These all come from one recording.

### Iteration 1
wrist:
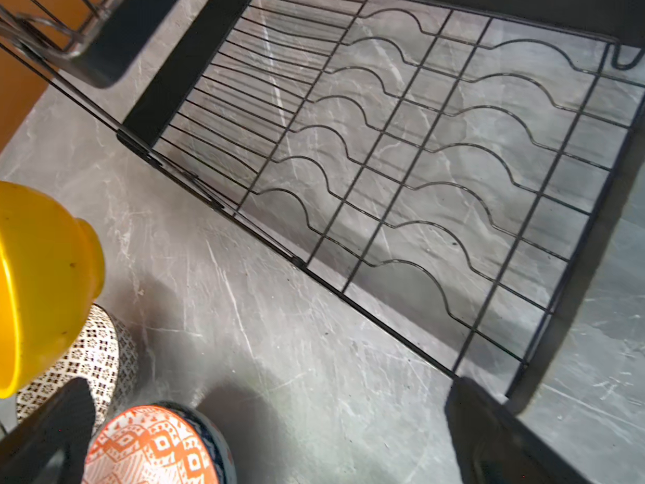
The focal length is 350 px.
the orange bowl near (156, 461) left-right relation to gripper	left

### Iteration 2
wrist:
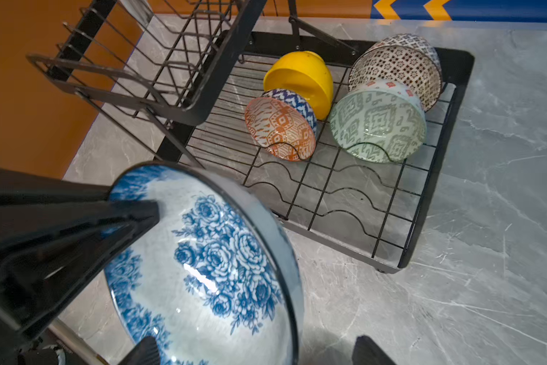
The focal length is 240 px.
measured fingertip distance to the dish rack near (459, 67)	42.1 cm

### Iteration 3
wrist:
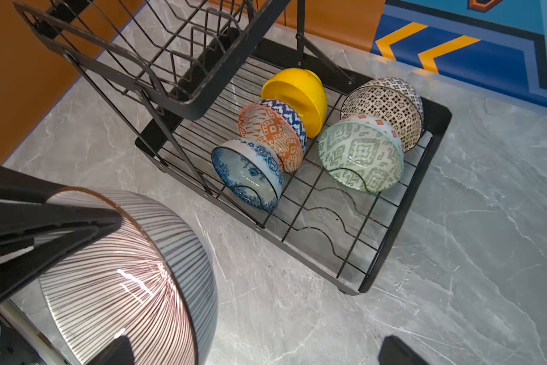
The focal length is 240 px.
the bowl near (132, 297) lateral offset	left by 8.8 cm
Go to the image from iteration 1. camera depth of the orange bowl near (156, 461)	24.9 cm
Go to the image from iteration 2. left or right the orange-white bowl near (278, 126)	right
